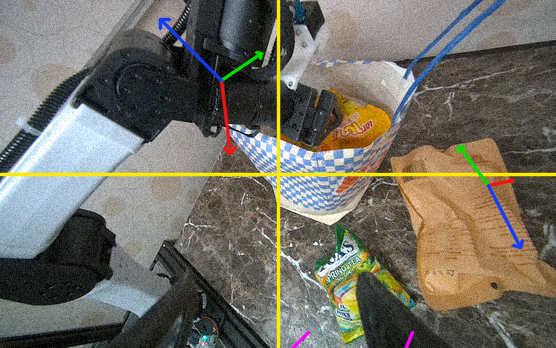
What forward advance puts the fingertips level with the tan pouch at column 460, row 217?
0.169 m
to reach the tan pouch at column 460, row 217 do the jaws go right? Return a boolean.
True
